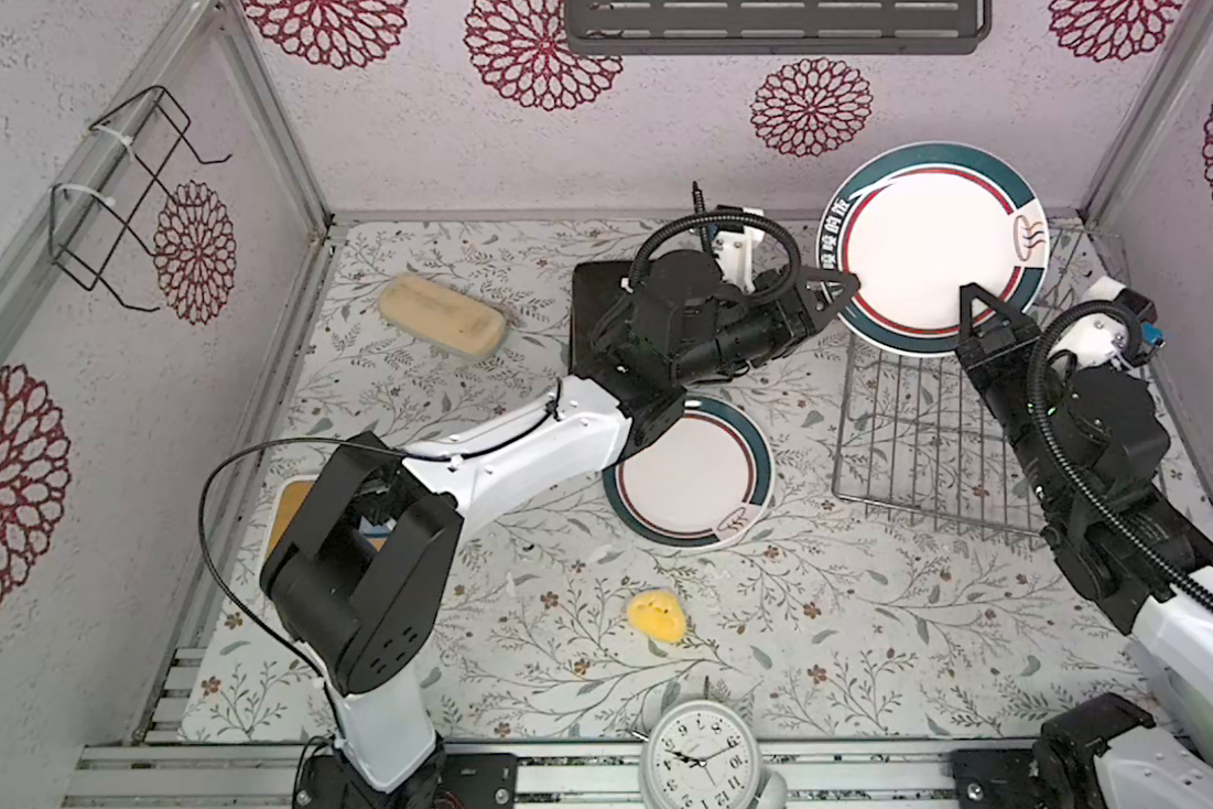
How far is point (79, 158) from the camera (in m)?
0.768
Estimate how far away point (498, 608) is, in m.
0.873
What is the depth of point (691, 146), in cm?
119.0
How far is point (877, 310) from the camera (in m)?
0.753
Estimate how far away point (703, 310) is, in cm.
63.6
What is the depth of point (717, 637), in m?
0.853
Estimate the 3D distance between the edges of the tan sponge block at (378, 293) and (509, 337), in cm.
18.8
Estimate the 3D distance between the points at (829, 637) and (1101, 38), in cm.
82.2
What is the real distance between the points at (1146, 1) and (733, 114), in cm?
53.2
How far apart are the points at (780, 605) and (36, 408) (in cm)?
73.4
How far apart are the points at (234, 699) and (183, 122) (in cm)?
59.0
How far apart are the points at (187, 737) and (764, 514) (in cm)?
61.4
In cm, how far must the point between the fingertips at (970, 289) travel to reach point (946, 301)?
2.6
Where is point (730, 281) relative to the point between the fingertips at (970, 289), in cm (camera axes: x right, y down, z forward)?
-21.5, -0.7, 1.0
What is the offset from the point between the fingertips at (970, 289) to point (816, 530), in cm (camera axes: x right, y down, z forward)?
-10.5, 27.2, 19.0
